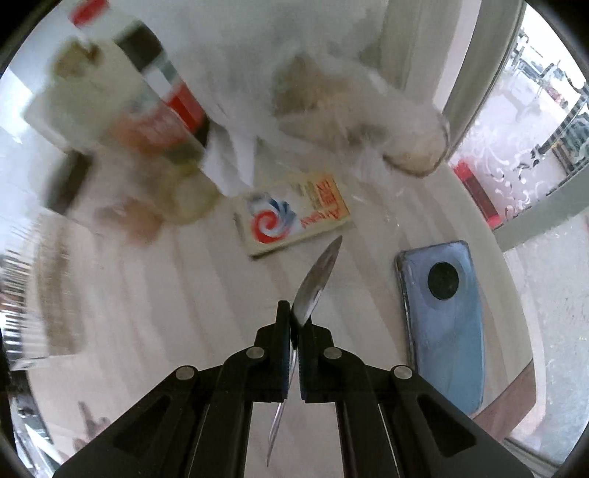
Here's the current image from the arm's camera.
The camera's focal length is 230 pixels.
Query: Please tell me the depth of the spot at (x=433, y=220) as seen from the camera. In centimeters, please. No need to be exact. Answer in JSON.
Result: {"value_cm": 16}
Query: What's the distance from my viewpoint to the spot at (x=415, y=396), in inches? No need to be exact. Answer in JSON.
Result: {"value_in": 2}
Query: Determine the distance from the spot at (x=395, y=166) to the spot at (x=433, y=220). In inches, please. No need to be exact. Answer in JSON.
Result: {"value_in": 2}
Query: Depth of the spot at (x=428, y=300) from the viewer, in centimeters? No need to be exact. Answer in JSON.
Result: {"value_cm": 14}
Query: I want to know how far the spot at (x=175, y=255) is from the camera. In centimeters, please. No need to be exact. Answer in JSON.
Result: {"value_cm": 18}
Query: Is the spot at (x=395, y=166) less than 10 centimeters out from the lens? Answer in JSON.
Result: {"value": false}
